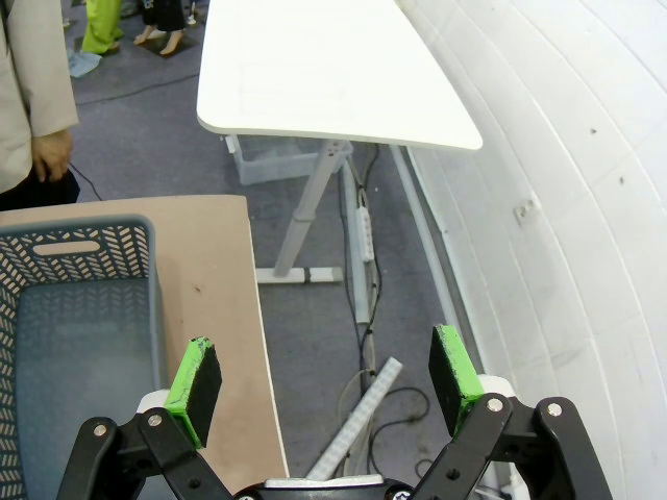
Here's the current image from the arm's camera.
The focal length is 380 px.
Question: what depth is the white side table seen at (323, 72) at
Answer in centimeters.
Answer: Approximately 73.2 centimeters

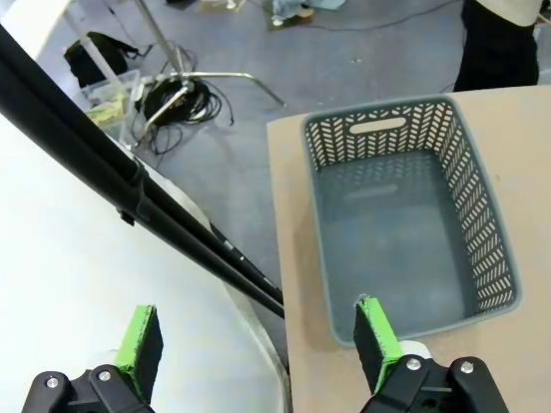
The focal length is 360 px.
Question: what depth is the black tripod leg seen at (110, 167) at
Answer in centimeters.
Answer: Approximately 29.7 centimeters

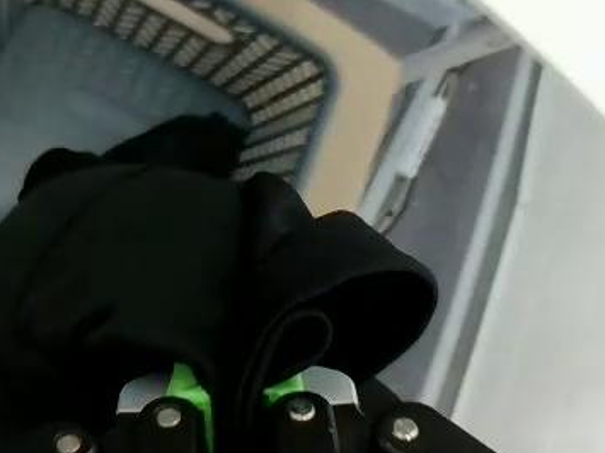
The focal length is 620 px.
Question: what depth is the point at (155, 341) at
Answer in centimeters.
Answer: Approximately 12.6 centimeters

